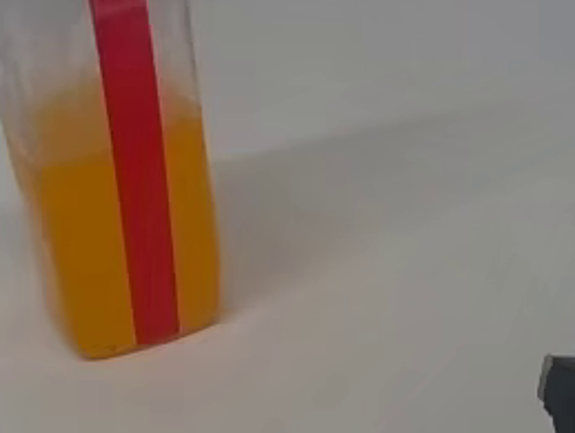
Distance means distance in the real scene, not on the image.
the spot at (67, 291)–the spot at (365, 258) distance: 9.2 cm
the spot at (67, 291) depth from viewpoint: 21.1 cm
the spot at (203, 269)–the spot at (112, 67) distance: 5.8 cm
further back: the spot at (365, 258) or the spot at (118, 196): The spot at (365, 258)
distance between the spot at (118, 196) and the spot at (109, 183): 0.4 cm
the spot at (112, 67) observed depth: 19.0 cm
